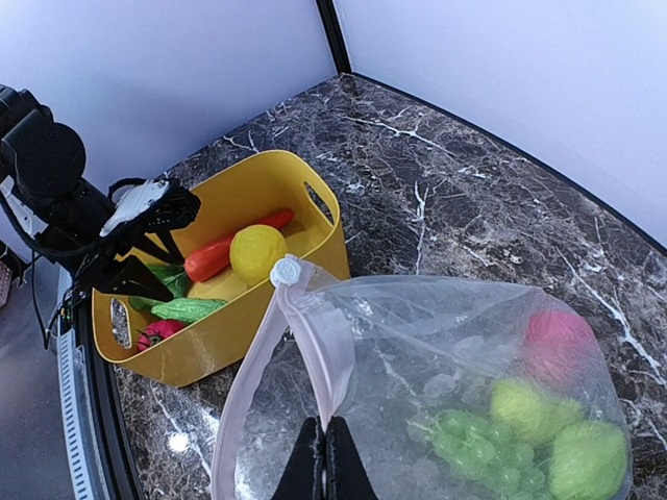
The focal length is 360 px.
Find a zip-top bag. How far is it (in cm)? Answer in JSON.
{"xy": [469, 390], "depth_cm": 26.6}
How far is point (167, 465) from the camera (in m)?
0.340
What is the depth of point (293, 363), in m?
0.391
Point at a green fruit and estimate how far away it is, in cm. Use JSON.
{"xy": [536, 414], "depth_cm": 23.1}
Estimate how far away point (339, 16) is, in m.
0.754
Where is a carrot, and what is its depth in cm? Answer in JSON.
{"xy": [210, 259], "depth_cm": 47.9}
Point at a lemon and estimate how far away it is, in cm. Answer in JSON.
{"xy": [257, 245], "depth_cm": 42.3}
